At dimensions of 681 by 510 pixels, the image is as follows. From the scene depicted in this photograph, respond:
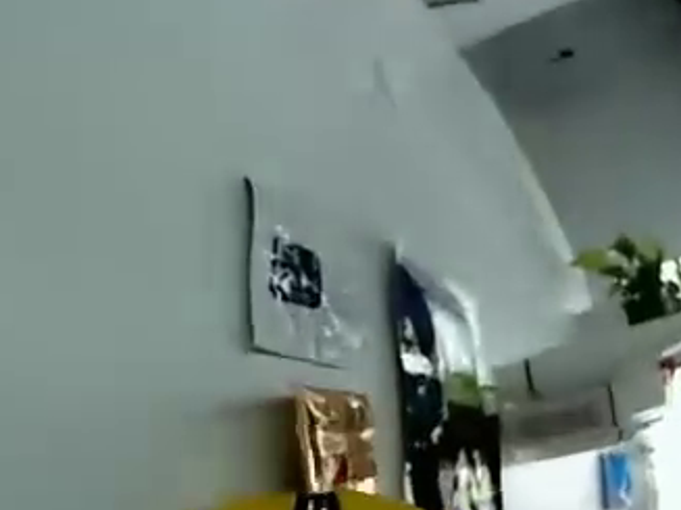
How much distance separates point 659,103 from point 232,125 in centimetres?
308.0

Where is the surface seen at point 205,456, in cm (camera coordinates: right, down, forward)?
(-3.4, 5.0, 9.9)

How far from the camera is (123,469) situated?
0.267 feet

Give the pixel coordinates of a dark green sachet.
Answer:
(446, 411)

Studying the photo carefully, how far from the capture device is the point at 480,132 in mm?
599

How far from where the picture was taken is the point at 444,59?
62.8 centimetres

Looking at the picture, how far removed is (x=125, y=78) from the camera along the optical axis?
121 millimetres

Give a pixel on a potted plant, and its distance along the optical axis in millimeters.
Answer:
[648,273], 828 millimeters

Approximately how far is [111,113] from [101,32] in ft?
0.11

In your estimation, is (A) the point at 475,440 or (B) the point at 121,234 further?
(A) the point at 475,440

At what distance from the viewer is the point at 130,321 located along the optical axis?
97 millimetres

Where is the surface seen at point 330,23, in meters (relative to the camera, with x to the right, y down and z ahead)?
(-0.006, -0.162, 0.279)

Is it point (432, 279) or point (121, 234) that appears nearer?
point (121, 234)

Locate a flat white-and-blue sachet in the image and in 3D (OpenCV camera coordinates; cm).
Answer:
(294, 298), at (-1.5, 1.5, 14.8)

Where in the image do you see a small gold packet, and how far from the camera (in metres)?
[328, 442], 0.126 metres

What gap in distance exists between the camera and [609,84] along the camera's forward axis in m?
2.44

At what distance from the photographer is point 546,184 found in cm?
254.3

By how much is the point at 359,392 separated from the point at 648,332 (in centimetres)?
17.0

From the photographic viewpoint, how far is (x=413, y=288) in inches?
8.34

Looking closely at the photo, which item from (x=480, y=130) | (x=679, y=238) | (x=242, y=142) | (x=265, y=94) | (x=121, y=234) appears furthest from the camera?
(x=679, y=238)

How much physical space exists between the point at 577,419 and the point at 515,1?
9.155 feet
